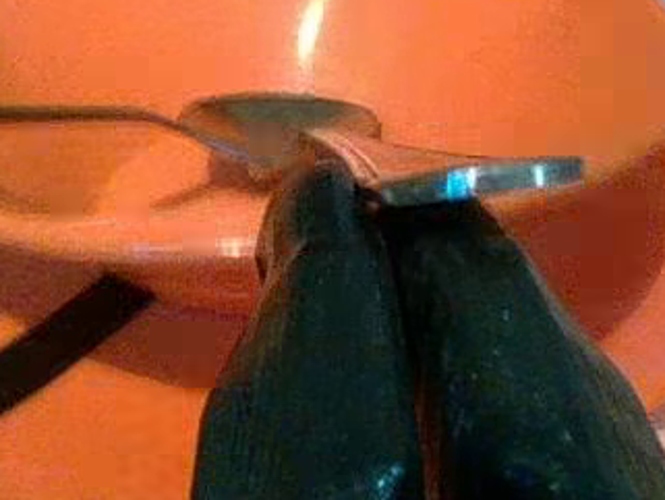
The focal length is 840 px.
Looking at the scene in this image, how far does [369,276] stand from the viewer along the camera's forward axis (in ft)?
0.239

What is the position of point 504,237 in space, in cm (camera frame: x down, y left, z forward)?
(-0.1, -1.6, 8.0)

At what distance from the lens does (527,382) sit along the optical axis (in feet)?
0.211

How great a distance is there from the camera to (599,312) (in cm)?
17.4

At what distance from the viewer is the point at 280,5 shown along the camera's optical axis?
25.2 centimetres

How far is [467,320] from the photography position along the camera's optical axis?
7.0 centimetres

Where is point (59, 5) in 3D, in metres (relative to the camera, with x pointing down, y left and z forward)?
(-0.070, 0.079, 0.233)

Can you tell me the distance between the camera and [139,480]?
5.77 inches

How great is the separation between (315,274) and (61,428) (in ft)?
0.341

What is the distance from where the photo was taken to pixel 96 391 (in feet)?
0.552

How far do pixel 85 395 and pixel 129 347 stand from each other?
0.015m

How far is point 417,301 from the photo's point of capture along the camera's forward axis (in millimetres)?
75

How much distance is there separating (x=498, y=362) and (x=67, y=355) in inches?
5.11

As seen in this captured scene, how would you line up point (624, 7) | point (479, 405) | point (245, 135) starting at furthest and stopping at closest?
point (245, 135) → point (624, 7) → point (479, 405)

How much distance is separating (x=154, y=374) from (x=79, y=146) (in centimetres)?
7.5

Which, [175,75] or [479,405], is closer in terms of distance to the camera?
[479,405]

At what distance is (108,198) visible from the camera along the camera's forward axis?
214 millimetres

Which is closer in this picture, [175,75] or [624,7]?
[624,7]

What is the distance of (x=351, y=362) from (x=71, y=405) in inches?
4.52

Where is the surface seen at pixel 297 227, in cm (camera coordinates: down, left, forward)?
(-0.2, 0.3, 8.1)

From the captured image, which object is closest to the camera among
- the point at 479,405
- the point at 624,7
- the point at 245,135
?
the point at 479,405
